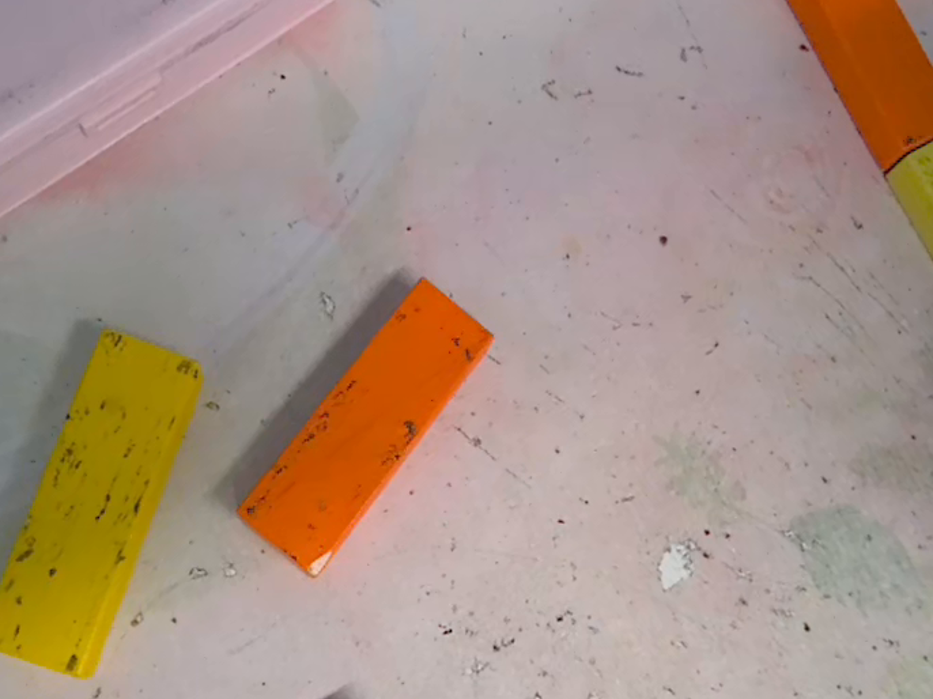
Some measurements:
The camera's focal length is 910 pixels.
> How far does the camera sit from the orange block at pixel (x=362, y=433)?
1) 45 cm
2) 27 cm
2
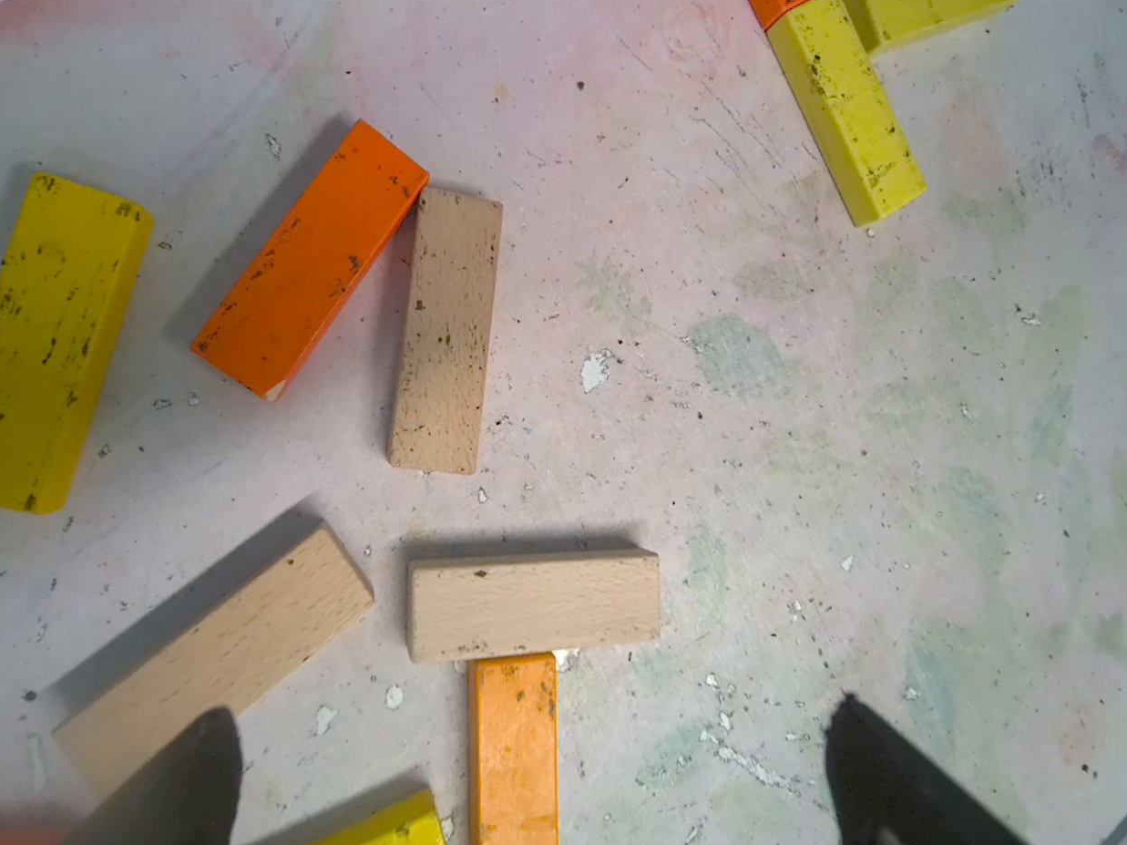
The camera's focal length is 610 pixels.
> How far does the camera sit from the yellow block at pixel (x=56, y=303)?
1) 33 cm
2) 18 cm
2
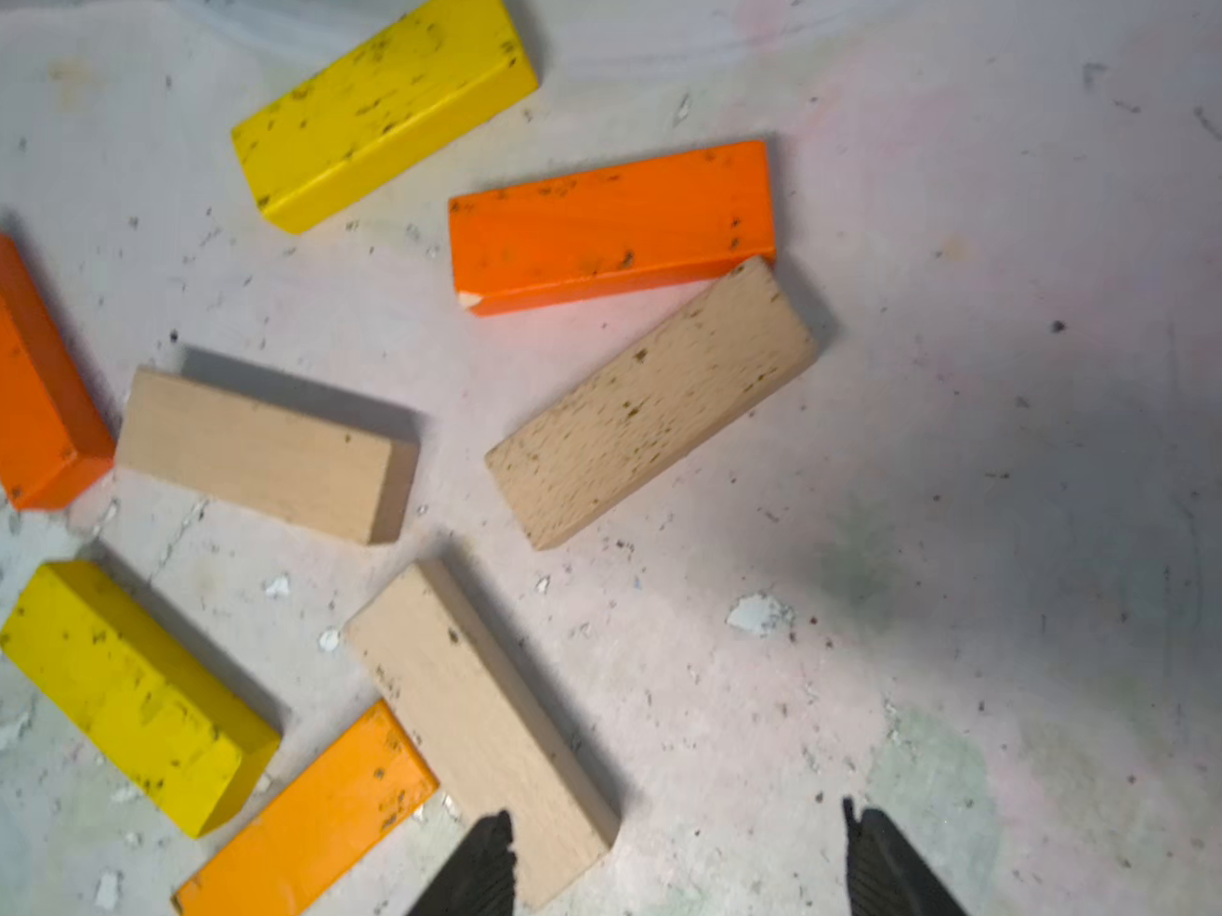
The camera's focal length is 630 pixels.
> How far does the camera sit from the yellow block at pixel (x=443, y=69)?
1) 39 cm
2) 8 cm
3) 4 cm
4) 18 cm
4
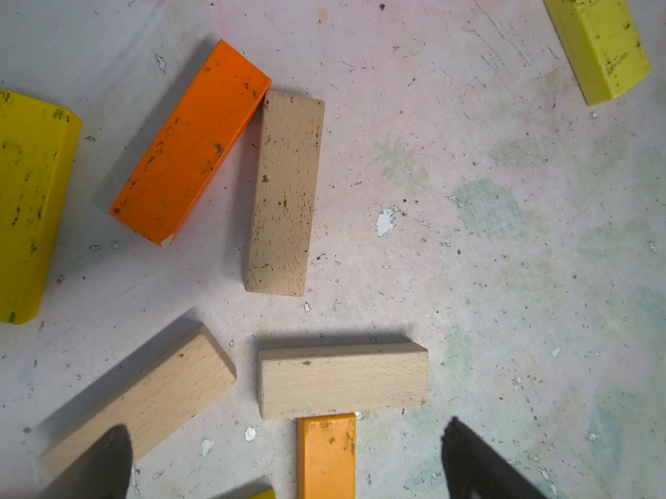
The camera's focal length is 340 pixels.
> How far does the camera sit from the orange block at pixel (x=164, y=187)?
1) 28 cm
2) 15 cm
2
